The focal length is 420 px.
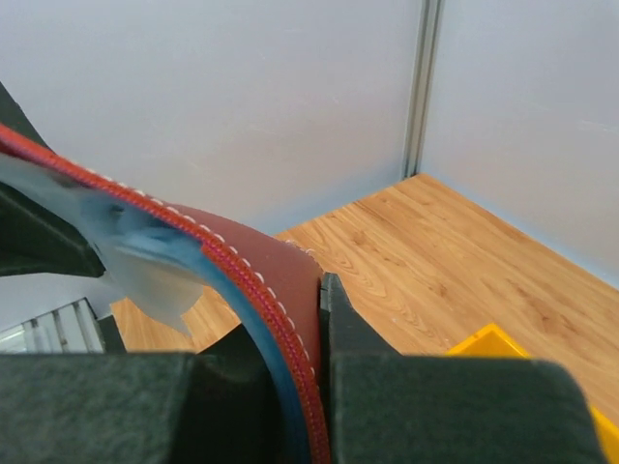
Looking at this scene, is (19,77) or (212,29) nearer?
(19,77)

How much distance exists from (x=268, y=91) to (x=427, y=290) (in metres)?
0.420

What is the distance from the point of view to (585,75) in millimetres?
605

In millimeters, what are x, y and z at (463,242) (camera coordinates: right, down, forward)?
(291, 19, 768)

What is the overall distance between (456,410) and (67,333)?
73.0cm

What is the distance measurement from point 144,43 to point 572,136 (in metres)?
0.659

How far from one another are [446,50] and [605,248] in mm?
464

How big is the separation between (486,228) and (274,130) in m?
0.447

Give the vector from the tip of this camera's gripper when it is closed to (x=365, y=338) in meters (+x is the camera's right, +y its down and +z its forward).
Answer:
(0.010, 0.004, -0.062)

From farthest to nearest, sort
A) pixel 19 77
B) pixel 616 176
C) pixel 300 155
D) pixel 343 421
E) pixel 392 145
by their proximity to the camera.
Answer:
1. pixel 392 145
2. pixel 300 155
3. pixel 616 176
4. pixel 19 77
5. pixel 343 421

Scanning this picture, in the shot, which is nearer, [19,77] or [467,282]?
[19,77]

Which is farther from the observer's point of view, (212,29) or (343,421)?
(212,29)

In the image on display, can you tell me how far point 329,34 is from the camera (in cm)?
69.1

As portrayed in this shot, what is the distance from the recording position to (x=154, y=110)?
600 millimetres

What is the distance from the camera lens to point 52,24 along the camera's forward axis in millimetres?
489

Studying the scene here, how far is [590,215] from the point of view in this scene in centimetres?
67.3

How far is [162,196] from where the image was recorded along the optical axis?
2.217ft

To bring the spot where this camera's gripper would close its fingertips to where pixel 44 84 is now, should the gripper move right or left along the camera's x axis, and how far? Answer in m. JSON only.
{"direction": "left", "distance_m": 0.322}

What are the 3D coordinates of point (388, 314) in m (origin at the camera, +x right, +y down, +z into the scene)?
(0.123, 0.129, 0.644)

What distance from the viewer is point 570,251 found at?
2.374 ft

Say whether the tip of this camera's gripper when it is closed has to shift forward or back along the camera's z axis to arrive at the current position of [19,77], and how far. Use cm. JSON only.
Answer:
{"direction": "forward", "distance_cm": 34.9}

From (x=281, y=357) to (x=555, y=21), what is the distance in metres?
0.745

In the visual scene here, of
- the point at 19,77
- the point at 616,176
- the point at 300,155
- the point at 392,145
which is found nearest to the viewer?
the point at 19,77

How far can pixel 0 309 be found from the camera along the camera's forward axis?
627 mm

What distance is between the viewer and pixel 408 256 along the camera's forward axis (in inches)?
29.25

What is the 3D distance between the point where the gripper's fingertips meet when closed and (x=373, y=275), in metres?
0.576

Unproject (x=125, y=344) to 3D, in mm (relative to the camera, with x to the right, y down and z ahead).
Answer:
(-269, 165, 622)
